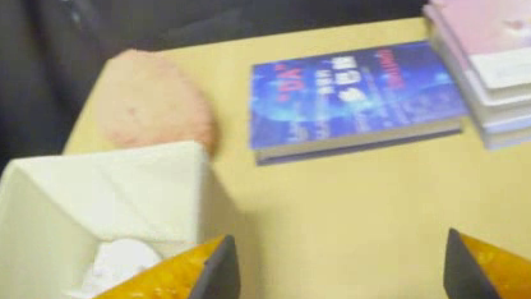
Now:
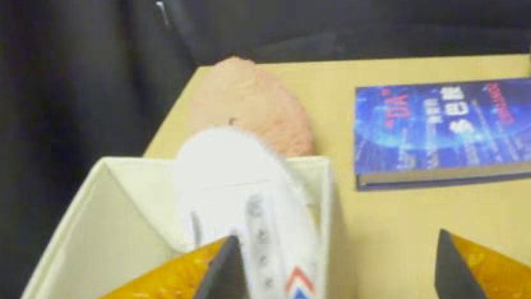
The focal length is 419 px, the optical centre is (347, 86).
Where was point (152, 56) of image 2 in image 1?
[65, 54]
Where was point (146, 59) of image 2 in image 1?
[59, 57]
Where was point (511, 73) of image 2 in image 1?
[404, 38]
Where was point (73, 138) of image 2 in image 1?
[3, 143]
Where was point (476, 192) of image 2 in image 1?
[370, 158]
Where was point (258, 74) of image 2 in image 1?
[155, 63]
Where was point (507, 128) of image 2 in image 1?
[397, 93]
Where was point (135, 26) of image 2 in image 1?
[45, 26]
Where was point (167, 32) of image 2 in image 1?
[77, 29]
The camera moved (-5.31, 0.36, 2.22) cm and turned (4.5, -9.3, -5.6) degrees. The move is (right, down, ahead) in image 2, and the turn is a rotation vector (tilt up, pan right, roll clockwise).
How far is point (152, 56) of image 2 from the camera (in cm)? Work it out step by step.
Same point in image 1: (65, 54)
Lens distortion: too large to triangulate
Estimated depth ≈ 77.5 cm
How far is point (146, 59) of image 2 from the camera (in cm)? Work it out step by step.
Same point in image 1: (59, 57)
Lens distortion: too large to triangulate
Estimated depth ≈ 76.9 cm
